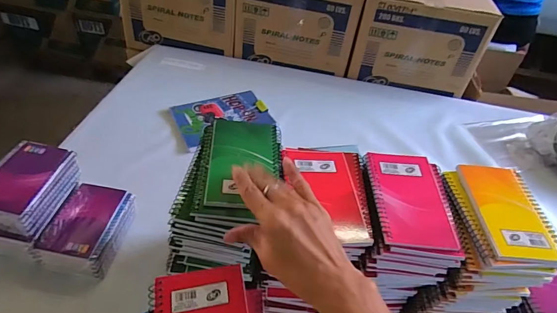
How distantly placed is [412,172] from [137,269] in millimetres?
502

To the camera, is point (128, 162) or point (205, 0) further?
point (205, 0)

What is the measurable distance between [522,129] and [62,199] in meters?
1.060

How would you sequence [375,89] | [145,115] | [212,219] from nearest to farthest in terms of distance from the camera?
[212,219] → [145,115] → [375,89]

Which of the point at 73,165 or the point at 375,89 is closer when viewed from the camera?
the point at 73,165

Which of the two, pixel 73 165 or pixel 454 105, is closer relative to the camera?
pixel 73 165

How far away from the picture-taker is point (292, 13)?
3.252ft

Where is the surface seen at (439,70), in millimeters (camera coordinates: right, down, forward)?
(462, -247, 1030)

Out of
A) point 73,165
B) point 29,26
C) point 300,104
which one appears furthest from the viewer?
point 29,26

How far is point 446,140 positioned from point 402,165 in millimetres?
543

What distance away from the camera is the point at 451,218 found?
416 millimetres

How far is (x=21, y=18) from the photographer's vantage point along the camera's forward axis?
223.2cm

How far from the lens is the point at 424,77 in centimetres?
105.1

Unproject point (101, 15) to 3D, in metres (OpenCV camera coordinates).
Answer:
(-1.053, -0.842, 2.150)

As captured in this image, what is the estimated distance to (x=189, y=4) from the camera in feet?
3.394

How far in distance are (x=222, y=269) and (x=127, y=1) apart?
3.269 feet

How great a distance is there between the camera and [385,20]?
95.8 cm

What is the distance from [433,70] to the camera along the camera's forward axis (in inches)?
40.62

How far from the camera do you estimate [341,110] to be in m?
0.969

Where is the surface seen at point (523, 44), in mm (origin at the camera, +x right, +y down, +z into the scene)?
(1453, -668, 2116)

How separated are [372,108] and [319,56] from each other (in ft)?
0.744

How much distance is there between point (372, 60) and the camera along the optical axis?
1.049 metres

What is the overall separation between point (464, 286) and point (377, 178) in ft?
0.513
